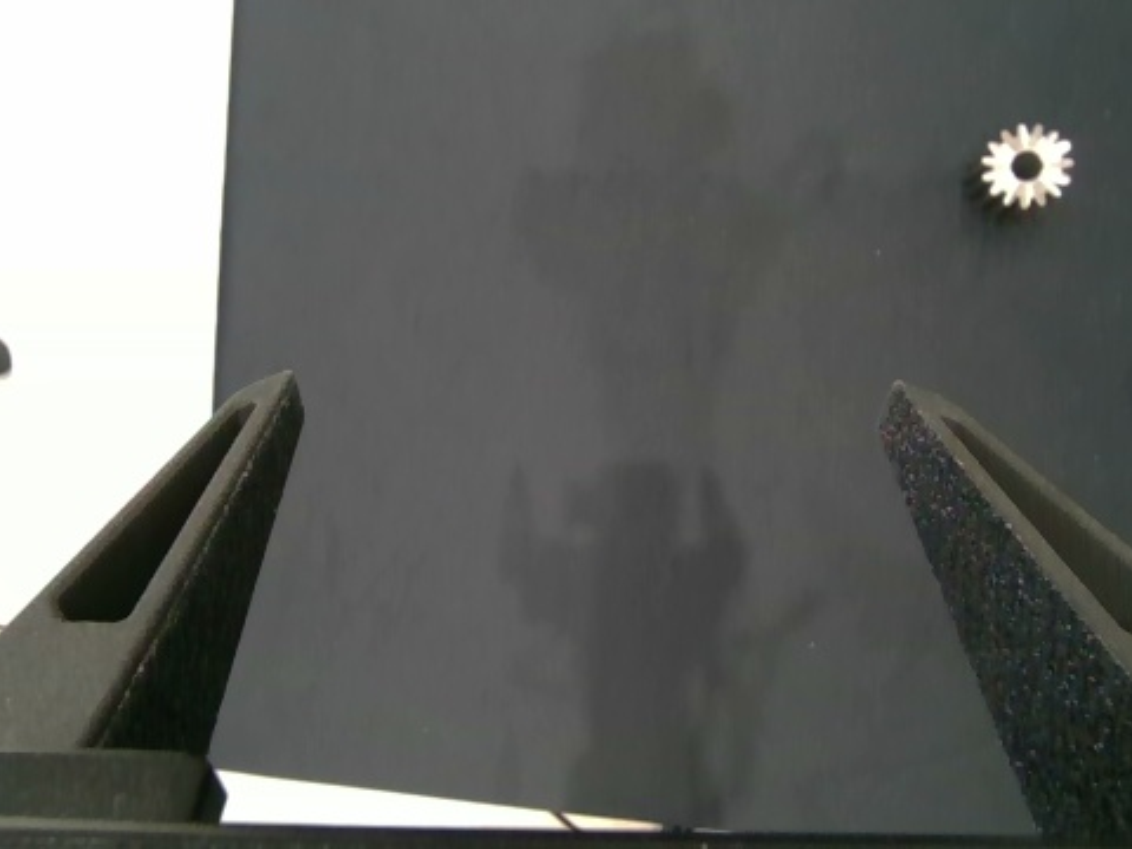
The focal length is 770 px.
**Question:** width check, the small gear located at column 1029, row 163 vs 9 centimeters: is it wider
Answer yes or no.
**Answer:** No.

